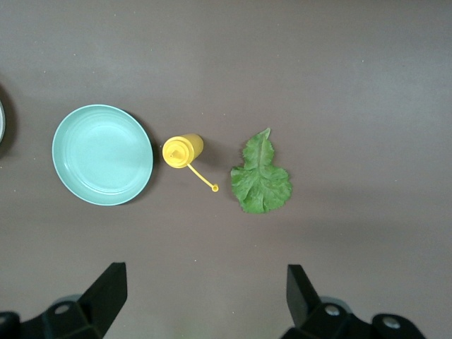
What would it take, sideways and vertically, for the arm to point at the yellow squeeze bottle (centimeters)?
You'd go 5.4 cm left and 6.2 cm up.
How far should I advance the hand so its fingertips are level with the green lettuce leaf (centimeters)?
Estimated 38.3 cm.
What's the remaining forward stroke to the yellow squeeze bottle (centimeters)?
Roughly 24.0 cm ahead of the tips.
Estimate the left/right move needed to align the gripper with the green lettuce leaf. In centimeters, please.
I'd say 8.2 cm right.
